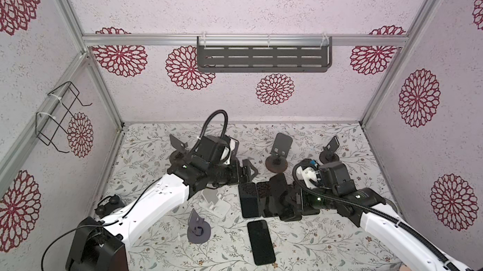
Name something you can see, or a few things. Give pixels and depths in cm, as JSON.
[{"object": "black stand", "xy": [334, 143], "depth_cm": 103.5}, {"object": "grey round stand front", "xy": [199, 230], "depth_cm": 84.9}]
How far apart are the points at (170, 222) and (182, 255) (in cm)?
12.4
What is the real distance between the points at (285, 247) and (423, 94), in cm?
72.7
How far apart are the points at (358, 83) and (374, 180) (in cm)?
41.8
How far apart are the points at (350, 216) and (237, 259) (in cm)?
41.6
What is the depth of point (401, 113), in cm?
103.5
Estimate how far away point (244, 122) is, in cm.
126.3
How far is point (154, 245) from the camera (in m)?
0.87
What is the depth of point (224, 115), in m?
0.70
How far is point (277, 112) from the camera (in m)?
1.26
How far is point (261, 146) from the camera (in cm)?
115.5
